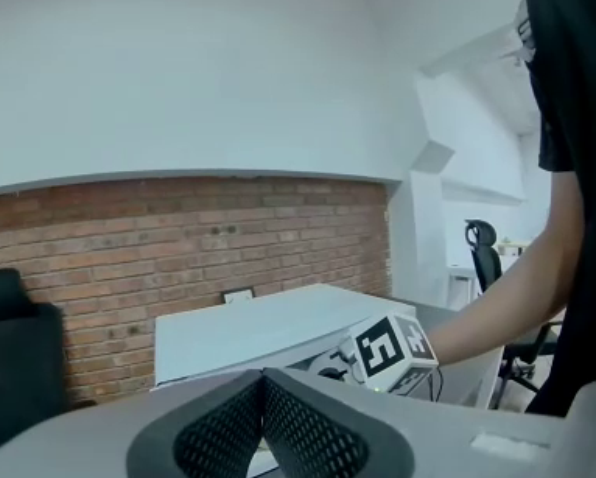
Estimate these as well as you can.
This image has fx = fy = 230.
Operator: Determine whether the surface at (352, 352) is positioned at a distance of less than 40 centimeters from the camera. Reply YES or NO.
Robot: YES
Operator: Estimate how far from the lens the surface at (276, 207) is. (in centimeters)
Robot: 109.5 centimeters
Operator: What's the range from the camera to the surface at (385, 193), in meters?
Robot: 1.541 meters
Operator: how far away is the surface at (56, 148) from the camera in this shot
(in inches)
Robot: 19.5 inches
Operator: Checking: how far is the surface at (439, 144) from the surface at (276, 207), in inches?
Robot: 42.6 inches
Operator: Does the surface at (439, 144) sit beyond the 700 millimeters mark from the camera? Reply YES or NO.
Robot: YES
